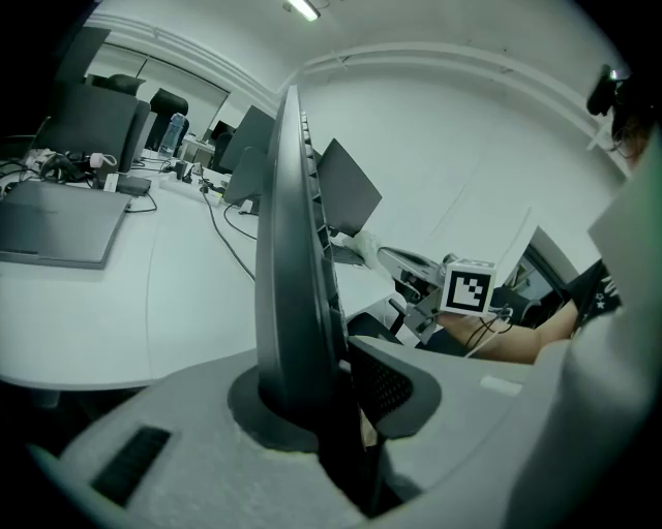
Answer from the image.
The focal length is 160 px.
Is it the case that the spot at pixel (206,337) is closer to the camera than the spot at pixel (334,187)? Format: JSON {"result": true}
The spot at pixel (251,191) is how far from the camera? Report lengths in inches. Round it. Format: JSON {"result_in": 23}
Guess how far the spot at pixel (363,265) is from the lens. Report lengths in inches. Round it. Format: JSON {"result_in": 43}
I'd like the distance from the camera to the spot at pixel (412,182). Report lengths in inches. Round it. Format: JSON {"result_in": 46}
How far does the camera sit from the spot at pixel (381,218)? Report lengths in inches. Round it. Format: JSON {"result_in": 50}
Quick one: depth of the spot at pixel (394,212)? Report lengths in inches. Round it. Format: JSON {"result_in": 48}
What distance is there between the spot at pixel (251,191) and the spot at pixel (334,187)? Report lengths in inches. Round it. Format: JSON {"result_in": 15}
